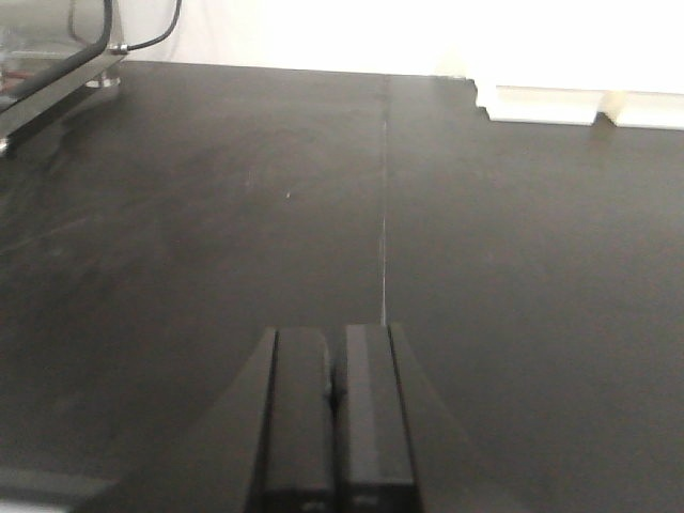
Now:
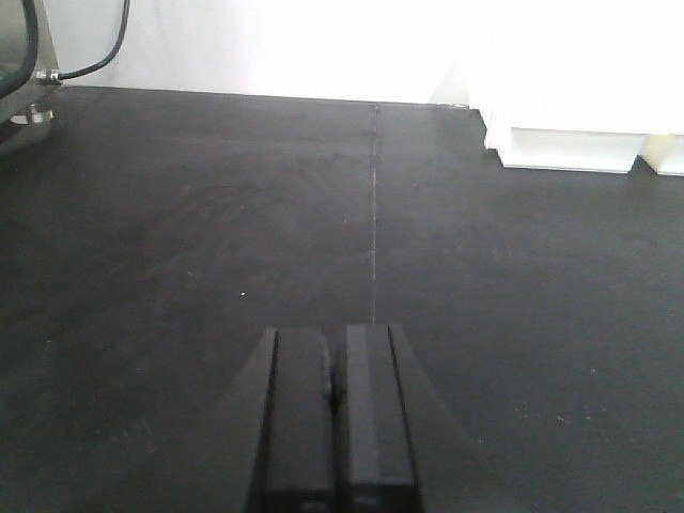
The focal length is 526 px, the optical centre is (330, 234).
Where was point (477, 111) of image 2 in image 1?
[472, 81]
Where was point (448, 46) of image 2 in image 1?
[449, 25]
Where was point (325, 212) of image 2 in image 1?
[344, 148]
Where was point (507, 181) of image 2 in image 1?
[493, 130]
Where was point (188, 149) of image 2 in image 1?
[232, 106]
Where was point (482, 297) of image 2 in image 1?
[462, 200]
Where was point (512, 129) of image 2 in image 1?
[497, 87]
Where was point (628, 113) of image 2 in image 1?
[592, 75]
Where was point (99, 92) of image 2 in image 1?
[153, 65]
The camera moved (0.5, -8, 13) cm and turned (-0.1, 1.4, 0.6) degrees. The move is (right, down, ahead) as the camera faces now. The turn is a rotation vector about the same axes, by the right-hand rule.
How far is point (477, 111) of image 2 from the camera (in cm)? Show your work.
Match in image 1: (472, 81)
Lens distortion: small
With the camera's turn undone = (472, 81) rotated by (0.1, -1.4, -0.6) degrees = (457, 80)
Shift in y = 80 − 111 = -31 px
Pixels from centre = 80 − 234 = -154 px
Depth = (focal length × move down − pixels from centre × move ahead) / shift = (526 × (-8) − (-154) × 13) / (-31) = (-4208 − (-2002)) / (-31) = -2206 / (-31) = 71.2 cm
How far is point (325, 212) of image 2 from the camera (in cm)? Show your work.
Match in image 1: (344, 148)
Lens distortion: small
With the camera's turn undone = (344, 148) rotated by (0.1, -1.4, -0.6) degrees = (330, 147)
Shift in y = 147 − 212 = -65 px
Pixels from centre = 147 − 234 = -87 px
Depth = (focal length × move down − pixels from centre × move ahead) / shift = (526 × (-8) − (-87) × 13) / (-65) = (-4208 − (-1131)) / (-65) = -3077 / (-65) = 47.3 cm
